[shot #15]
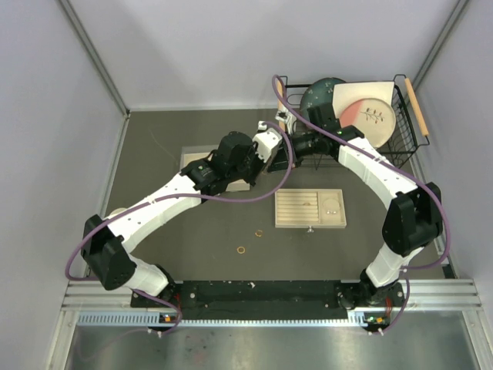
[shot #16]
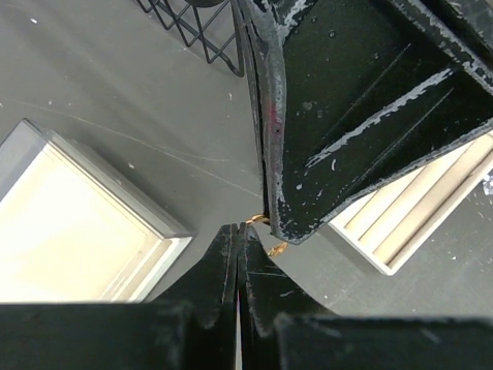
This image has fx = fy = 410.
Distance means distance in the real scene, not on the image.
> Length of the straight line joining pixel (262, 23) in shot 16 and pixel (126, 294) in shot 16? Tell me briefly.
roughly 25.3 centimetres
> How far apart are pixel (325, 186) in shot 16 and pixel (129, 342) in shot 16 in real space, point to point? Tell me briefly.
My estimate is 10.3 centimetres.
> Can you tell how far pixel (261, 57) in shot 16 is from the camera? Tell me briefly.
It's about 9.0 centimetres away.
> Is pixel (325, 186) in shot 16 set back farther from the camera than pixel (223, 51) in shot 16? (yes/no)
No
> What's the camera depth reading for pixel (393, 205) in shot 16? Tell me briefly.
33.7 centimetres or so.
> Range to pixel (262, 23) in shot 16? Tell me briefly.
It's 8.0 centimetres away.
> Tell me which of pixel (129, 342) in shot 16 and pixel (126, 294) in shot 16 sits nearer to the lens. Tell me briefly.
The nearer one is pixel (129, 342) in shot 16.
